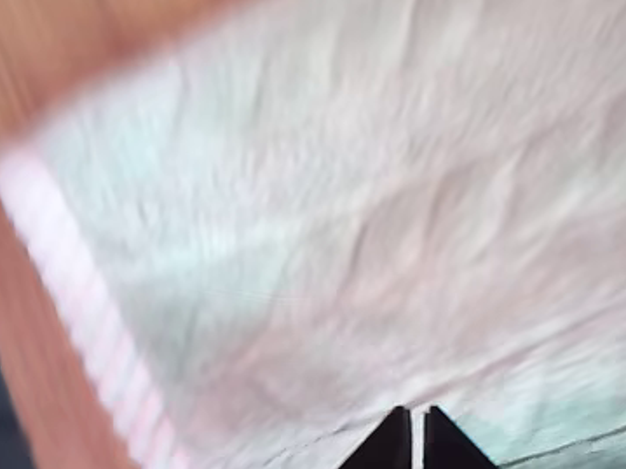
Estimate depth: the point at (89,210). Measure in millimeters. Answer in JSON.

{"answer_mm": 180}

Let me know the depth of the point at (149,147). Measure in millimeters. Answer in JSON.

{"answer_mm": 179}

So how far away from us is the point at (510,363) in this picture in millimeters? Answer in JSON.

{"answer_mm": 159}

